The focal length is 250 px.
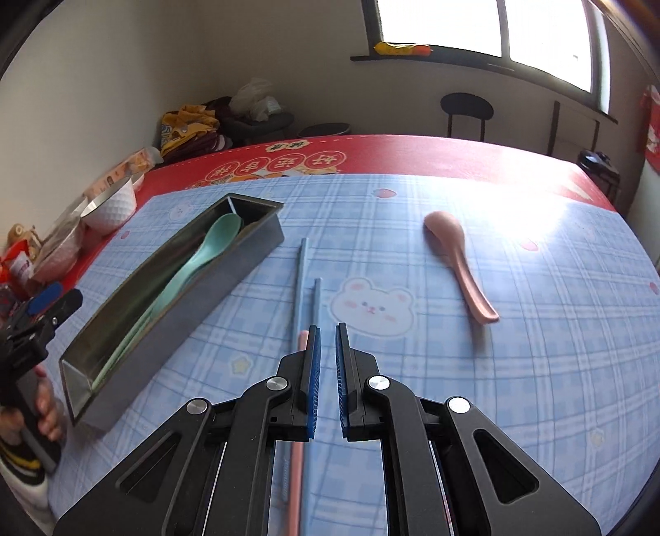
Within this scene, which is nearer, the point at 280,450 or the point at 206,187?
the point at 280,450

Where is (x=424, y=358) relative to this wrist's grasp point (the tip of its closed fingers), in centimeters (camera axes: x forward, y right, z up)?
(2.6, 6.5, -2.0)

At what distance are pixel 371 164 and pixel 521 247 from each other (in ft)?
0.830

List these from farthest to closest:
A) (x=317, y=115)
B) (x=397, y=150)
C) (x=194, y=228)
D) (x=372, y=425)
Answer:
(x=317, y=115) → (x=397, y=150) → (x=194, y=228) → (x=372, y=425)

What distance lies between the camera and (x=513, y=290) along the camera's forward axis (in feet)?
0.578

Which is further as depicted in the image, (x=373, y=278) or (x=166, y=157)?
(x=166, y=157)

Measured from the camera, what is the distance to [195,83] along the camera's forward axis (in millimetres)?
897

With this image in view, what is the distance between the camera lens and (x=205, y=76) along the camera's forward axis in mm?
943

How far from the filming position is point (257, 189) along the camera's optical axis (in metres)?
0.366

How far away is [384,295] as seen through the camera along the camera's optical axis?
19.8 centimetres

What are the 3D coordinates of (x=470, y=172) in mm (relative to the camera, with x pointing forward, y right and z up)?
(321, 220, 154)

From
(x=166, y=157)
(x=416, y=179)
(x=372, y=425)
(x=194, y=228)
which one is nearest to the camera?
(x=372, y=425)

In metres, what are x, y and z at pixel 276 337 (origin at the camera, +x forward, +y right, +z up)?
(0.186, -0.037, -0.048)

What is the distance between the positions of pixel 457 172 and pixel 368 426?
1.224 feet

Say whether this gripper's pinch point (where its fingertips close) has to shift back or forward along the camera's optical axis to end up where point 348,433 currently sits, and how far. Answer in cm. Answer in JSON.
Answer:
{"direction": "back", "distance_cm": 6.3}

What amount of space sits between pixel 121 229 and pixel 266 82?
0.889 metres

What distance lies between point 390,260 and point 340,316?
7.2 centimetres

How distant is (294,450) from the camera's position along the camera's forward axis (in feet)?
0.403

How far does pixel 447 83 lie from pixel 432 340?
1.206 metres

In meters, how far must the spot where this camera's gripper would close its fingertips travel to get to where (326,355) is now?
0.045

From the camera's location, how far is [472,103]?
774 mm

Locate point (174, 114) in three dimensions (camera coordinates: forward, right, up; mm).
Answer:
(788, -644, 681)

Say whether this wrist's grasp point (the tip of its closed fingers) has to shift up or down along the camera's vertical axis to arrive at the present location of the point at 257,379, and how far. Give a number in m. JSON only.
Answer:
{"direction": "down", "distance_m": 0.037}

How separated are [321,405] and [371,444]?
0.041 m

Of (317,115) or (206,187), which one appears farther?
(317,115)

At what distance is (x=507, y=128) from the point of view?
2.784ft

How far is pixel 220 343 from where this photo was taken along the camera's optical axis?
18.7cm
